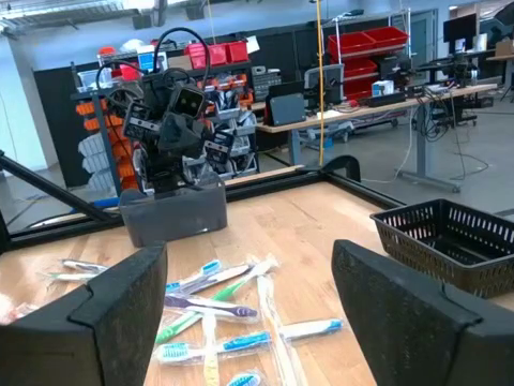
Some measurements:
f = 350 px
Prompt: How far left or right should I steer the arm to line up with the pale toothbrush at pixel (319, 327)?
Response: Right by 92mm

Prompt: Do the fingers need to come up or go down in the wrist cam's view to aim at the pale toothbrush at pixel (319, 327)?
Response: Down

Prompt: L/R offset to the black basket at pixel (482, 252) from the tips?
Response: Right by 304mm

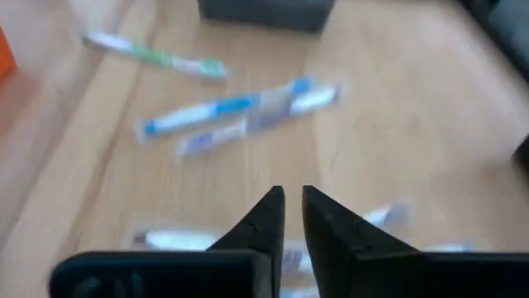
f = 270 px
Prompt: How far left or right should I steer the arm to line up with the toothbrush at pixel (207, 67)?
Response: Left by 79mm

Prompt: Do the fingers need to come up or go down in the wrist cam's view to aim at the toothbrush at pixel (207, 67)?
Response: Up

